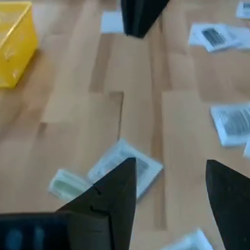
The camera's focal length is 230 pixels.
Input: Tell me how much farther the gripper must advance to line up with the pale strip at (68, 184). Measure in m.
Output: 0.074 m
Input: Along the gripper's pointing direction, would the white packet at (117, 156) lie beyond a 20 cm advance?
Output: no
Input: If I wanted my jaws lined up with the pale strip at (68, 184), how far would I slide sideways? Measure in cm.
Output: 8.4 cm left
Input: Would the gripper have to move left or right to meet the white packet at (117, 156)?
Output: left
